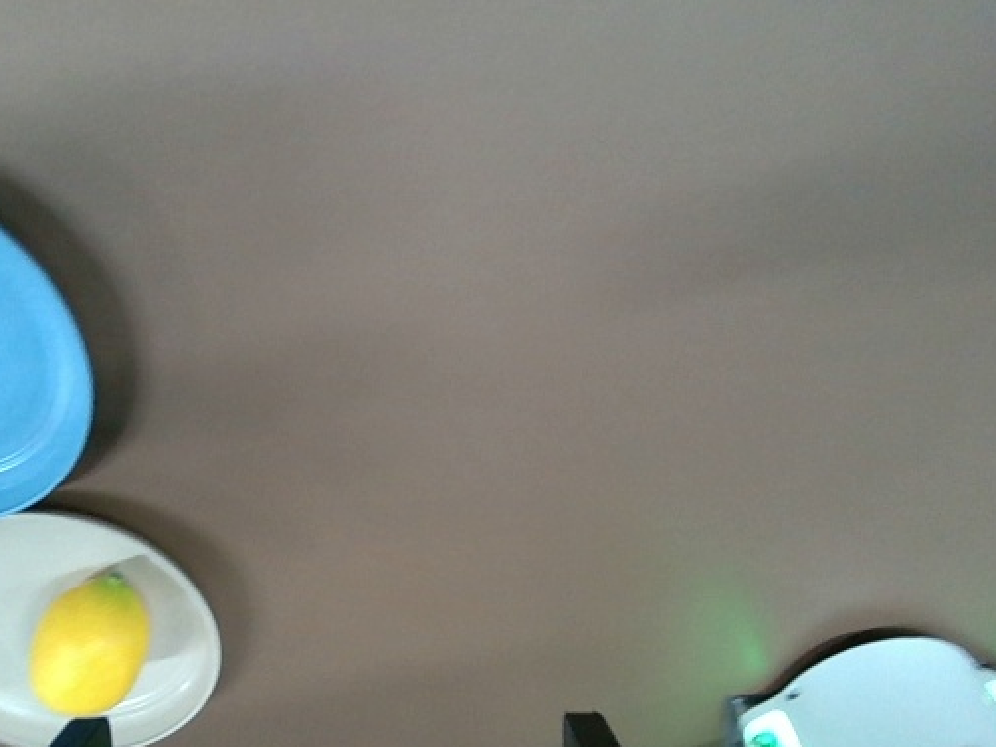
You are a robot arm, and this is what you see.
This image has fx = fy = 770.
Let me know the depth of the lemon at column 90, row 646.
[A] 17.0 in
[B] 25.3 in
[A] 17.0 in
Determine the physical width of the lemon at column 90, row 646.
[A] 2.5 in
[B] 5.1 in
[A] 2.5 in
